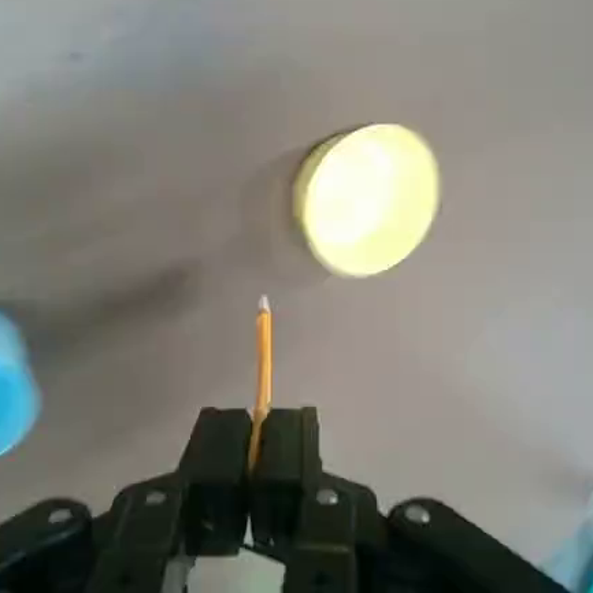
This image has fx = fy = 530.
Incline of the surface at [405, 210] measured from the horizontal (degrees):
60 deg
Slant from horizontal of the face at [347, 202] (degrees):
2 deg
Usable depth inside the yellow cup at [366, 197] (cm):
3.9 centimetres
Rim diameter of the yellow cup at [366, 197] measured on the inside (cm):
11.1 centimetres
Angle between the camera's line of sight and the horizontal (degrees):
55 deg
